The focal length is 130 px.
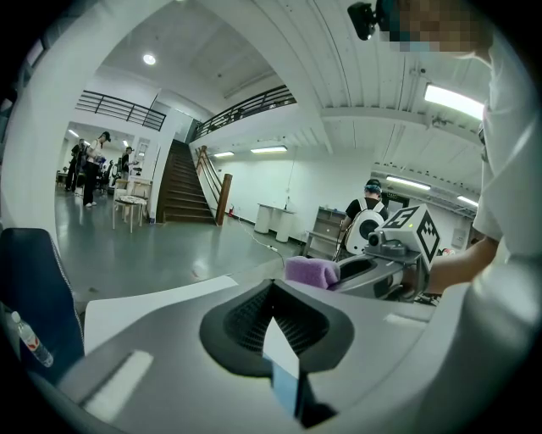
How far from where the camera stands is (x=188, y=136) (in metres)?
5.887

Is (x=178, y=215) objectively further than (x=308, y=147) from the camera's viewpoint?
No

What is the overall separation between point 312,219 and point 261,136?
2.595 meters

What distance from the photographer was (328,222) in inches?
109.98

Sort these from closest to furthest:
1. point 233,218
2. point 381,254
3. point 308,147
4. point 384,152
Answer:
1. point 381,254
2. point 384,152
3. point 308,147
4. point 233,218

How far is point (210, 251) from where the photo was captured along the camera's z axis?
64.59 inches

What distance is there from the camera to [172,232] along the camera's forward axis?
1801 millimetres

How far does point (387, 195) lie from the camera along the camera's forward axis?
3741mm

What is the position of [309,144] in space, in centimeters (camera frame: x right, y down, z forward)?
(104.7, -194.1, 315.6)

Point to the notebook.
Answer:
[287,392]

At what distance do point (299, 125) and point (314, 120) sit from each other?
456mm

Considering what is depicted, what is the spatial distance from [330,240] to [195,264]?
2395 mm

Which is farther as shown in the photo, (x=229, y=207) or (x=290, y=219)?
(x=229, y=207)

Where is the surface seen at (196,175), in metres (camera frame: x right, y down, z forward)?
(-2.582, -1.403, 3.947)

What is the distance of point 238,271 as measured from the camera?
1355mm

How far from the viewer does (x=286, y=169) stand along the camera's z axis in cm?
357.4

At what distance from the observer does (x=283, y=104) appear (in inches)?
97.97

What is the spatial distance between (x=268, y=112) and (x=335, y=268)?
336.1 cm
